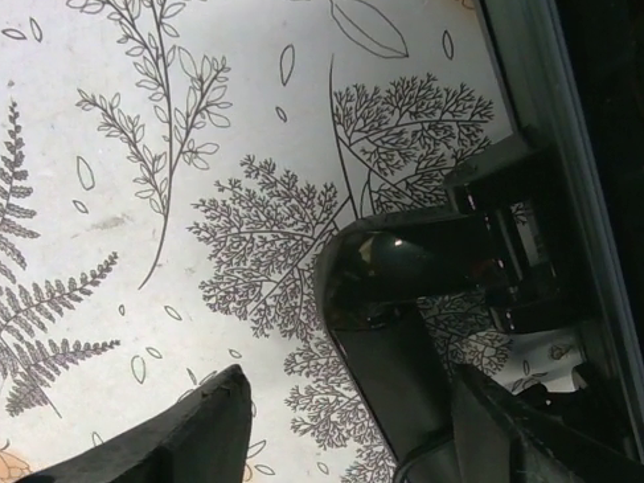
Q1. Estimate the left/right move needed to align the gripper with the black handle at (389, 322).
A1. Right: 0.9cm

